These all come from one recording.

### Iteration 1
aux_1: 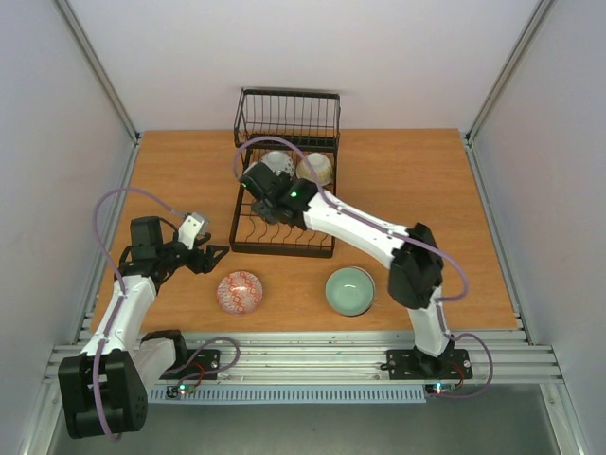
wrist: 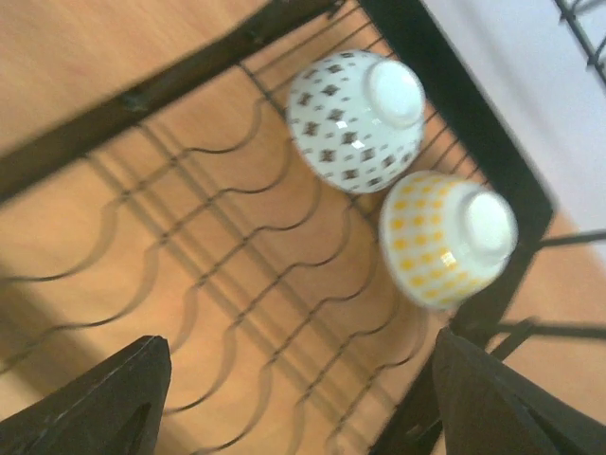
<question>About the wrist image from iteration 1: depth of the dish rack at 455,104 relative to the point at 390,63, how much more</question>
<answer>8.3 cm</answer>

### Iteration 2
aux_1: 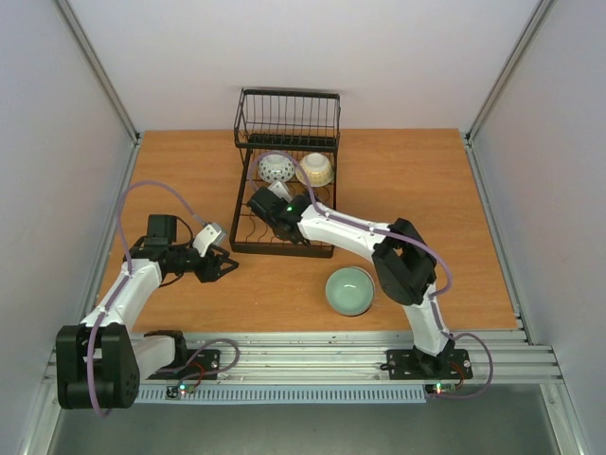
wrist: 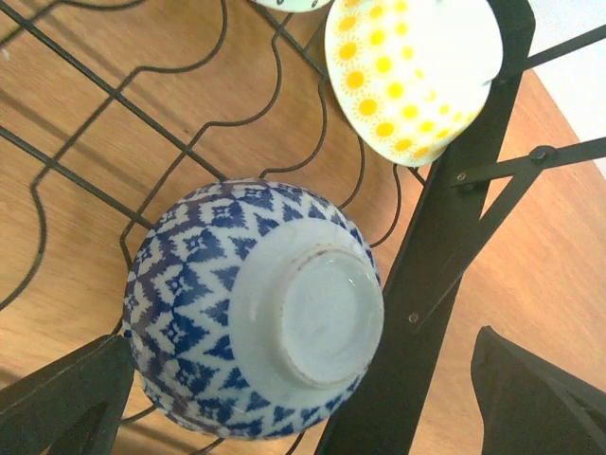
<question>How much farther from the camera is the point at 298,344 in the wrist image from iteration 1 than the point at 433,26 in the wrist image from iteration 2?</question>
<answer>9.2 cm</answer>

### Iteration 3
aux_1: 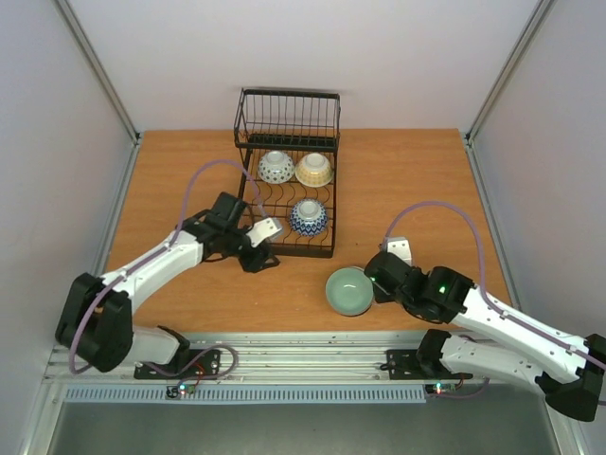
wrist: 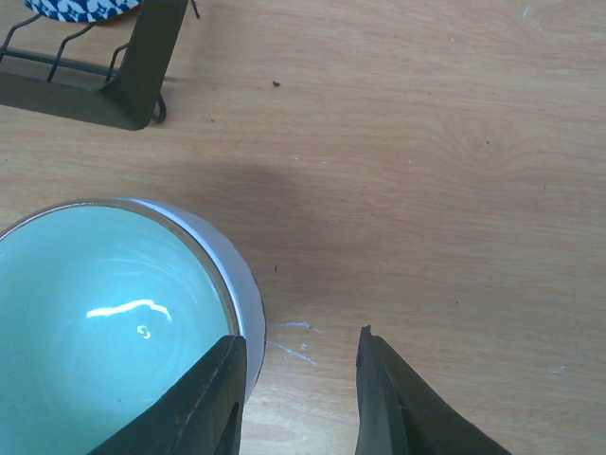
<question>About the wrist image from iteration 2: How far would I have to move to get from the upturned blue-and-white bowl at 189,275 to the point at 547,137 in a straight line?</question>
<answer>45.8 cm</answer>
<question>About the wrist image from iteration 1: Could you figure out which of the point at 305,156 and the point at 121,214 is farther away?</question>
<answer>the point at 305,156</answer>
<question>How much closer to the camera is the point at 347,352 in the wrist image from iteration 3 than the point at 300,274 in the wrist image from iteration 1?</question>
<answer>5.8 cm</answer>
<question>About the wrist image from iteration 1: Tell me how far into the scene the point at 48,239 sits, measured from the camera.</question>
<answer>22.4 cm</answer>
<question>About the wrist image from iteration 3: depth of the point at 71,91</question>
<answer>18.7 cm</answer>
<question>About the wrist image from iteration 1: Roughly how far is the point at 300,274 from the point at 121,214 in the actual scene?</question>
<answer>13.5 cm</answer>
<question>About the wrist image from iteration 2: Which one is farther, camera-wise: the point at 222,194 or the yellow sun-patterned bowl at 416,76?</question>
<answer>the yellow sun-patterned bowl at 416,76</answer>
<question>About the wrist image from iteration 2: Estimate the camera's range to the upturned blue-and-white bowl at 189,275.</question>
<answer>12.3 cm</answer>
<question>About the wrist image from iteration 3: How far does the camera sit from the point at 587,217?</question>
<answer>25.0 cm</answer>
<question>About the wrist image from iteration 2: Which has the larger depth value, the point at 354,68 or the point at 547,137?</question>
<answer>the point at 547,137</answer>
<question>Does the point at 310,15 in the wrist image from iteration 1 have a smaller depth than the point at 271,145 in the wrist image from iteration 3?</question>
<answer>no</answer>
